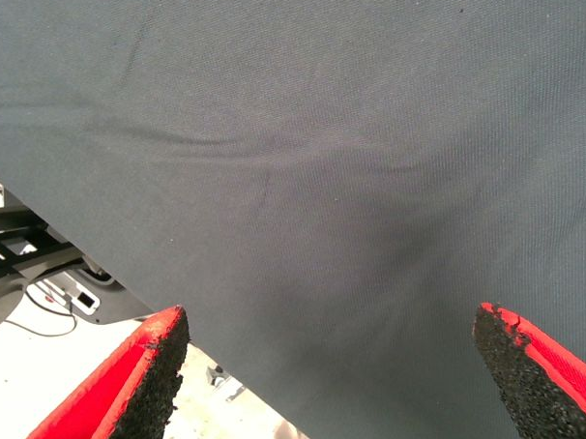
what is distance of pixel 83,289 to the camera roughly 36.4 in
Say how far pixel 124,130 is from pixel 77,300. roughly 37.5 in
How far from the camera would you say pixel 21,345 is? roughly 63.5 in
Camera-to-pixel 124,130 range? roughly 6.7 in
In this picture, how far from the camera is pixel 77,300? roughly 37.6 in
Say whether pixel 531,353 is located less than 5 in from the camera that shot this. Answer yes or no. yes
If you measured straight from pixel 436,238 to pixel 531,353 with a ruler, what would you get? roughly 3.6 in
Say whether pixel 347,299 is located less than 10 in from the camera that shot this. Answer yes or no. yes
